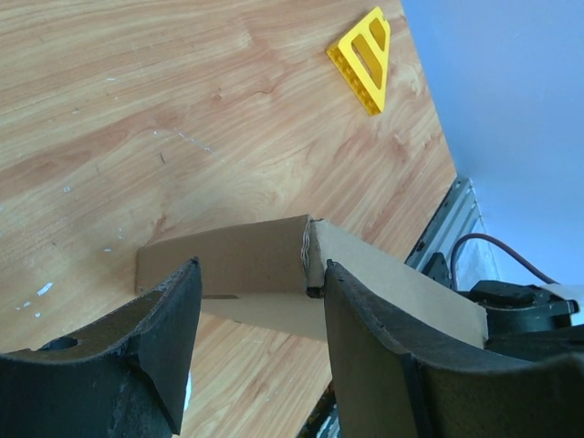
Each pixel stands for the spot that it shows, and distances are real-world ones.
Point [552, 217] and point [154, 299] are 72.6 centimeters apart.
The image puts point [552, 217] at a depth of 66.4 centimeters.
A straight line from point [536, 79] to point [340, 205] would be 39.6 centimeters long.
The range from the camera to point [340, 205] is 39.9 centimeters.
